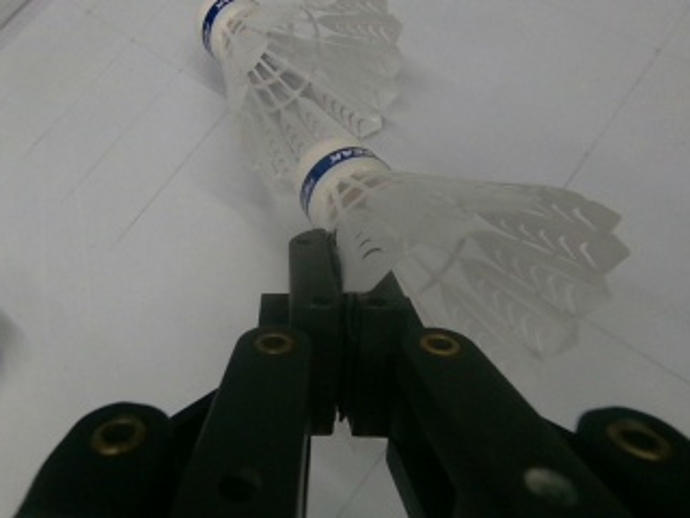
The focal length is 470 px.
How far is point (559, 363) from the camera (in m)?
0.14
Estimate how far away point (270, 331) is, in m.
0.08
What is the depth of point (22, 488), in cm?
15.5
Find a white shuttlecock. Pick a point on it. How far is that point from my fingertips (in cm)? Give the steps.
Where the fingertips would meet: pixel (329, 286), depth ≈ 11.2 cm
White shuttlecock: pixel (307, 55), depth ≈ 16.6 cm
Forward = object depth - fingertip depth = 16.6 - 11.2 = 5.4 cm
Right of the fingertips ≈ -0.4 cm
Down from the fingertips ≈ -7.9 cm
Distance = sqrt(forward^2 + right^2 + down^2) = sqrt(5.4^2 + (-0.4)^2 + (-7.9)^2) = 9.6 cm
